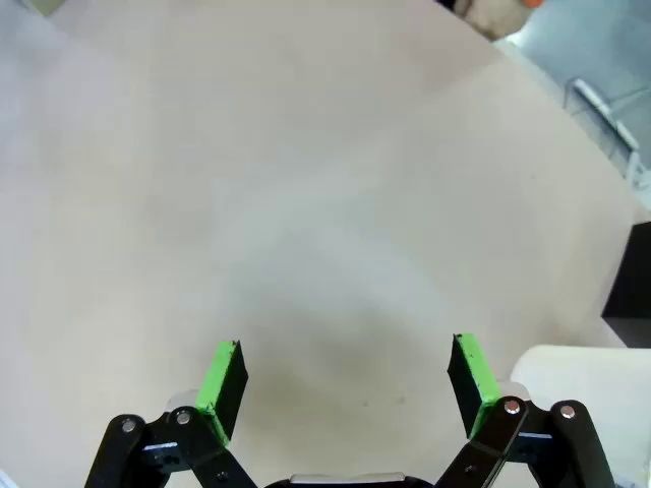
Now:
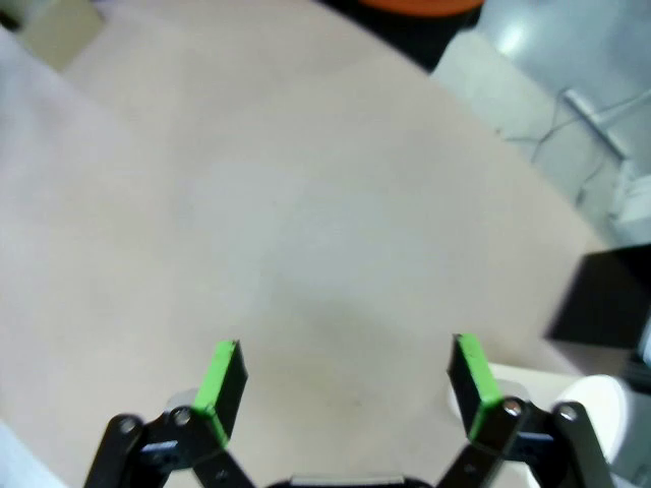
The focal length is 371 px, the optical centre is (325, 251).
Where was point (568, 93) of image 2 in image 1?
[576, 82]
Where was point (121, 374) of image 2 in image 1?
[98, 367]
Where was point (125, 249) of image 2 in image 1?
[106, 206]
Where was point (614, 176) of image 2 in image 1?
[624, 167]
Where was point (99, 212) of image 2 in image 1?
[77, 164]
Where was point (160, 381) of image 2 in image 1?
[146, 377]
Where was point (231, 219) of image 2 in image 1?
[242, 166]
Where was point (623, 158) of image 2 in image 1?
[631, 149]
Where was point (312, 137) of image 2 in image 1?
[342, 74]
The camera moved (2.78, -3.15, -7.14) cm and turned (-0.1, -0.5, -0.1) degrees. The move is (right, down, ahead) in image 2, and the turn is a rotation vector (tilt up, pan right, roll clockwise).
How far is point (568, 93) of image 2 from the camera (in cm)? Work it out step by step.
Match in image 1: (576, 82)
Lens distortion: too large to triangulate
Depth ≈ 134.2 cm
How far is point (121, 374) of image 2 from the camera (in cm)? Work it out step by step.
Match in image 1: (98, 367)
Lens distortion: too large to triangulate
Depth ≈ 30.1 cm
